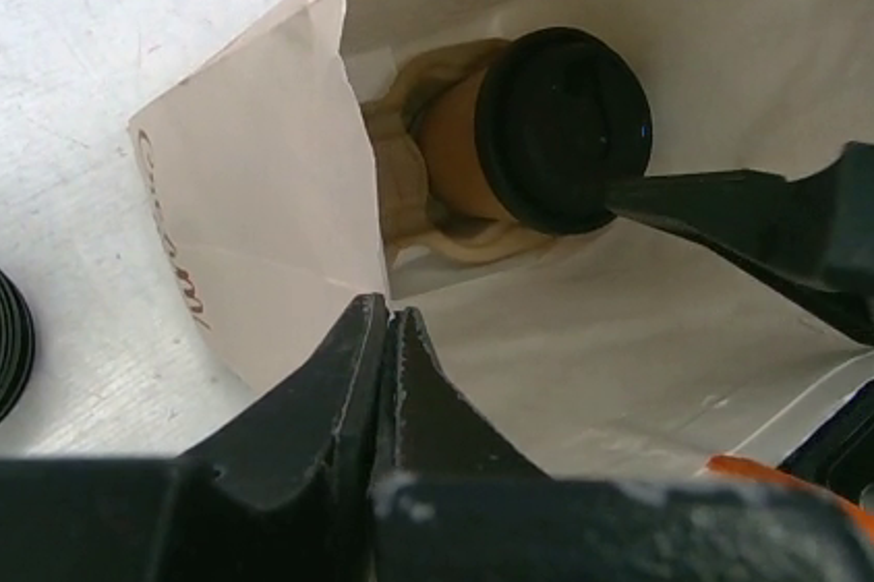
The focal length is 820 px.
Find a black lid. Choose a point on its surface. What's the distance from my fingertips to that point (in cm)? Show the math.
Where the fingertips would meet: at (386, 320), depth ~ 14.9 cm
Black lid: at (564, 104), depth ~ 33.9 cm
Ahead = object depth - fingertip depth = 33.9 - 14.9 = 19.0 cm
Right of the fingertips ~ 6.7 cm
Down from the fingertips ~ -6.8 cm
Total distance = sqrt(ahead**2 + right**2 + down**2) = sqrt(19.0**2 + 6.7**2 + (-6.8)**2) = 21.3 cm
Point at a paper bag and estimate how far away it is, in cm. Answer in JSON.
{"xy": [742, 67], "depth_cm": 30.0}
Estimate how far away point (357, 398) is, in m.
0.096
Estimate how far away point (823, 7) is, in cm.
26.6
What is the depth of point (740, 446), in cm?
20.5
